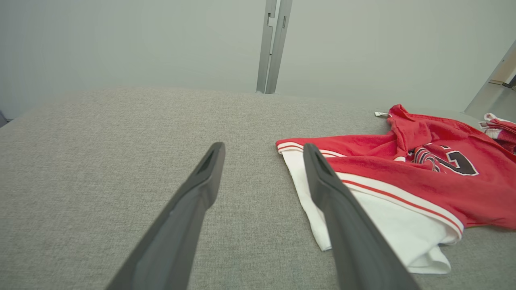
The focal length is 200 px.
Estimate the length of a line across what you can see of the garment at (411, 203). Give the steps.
Real span ≈ 17.7 cm
Endpoints: (390, 131), (432, 272)
Span in the image = √((432 − 390)² + (272 − 131)²) = 147 px
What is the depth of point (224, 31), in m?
0.629
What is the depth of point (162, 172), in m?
0.217
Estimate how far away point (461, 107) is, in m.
0.894
